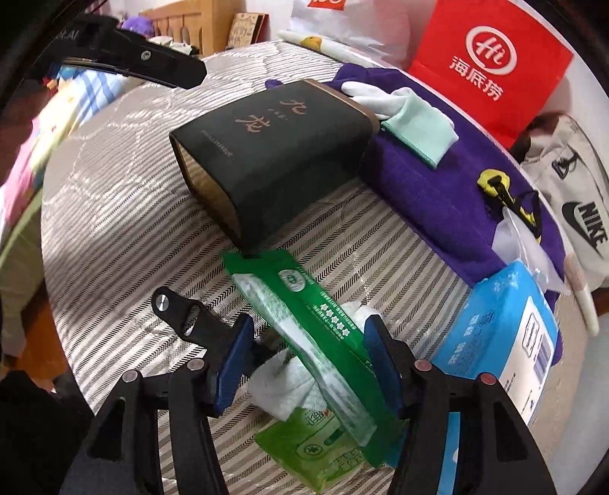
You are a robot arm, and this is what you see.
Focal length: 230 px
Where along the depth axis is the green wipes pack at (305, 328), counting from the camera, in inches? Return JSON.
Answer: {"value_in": 4.4}
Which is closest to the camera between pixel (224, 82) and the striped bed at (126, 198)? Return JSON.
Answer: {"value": "striped bed at (126, 198)"}
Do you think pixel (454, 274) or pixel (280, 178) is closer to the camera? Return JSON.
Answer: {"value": "pixel (280, 178)"}
